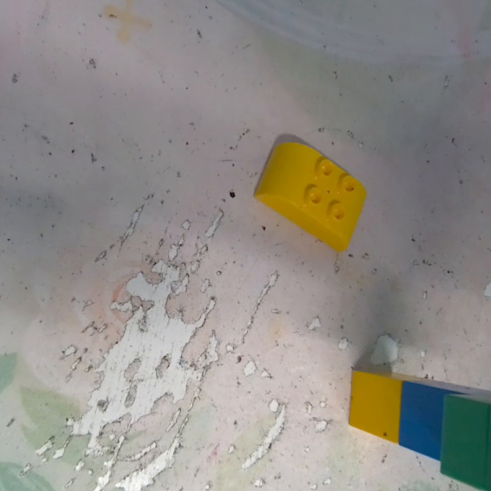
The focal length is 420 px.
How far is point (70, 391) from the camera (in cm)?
20.0
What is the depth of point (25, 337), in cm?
19.3
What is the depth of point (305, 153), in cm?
22.2
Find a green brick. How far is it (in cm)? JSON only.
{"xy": [466, 411], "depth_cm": 17.1}
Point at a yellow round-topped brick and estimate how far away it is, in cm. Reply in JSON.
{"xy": [305, 187], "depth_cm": 22.1}
